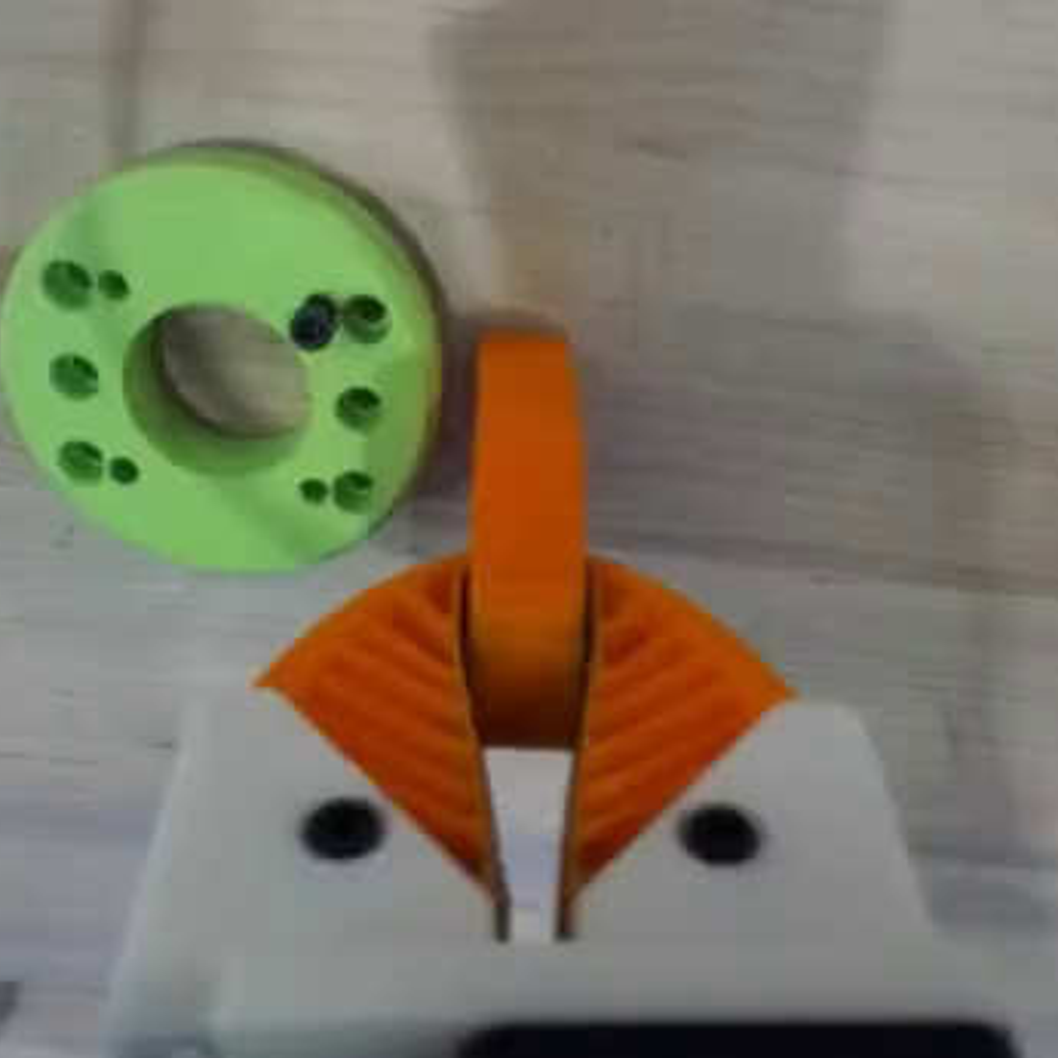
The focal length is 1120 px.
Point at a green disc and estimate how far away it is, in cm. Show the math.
Location: (216, 228)
Opposite edges: (1, 358), (440, 358)
Size in pixels = 440 − 1 = 439 px
Physical size ≈ 8.8 cm
Depth = focal length × physical size ÷ size in pixels = 1120 × 8.8 ÷ 439 = 22.5 cm
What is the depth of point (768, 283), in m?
0.234
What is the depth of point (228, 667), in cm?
28.5
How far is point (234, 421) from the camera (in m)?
0.249
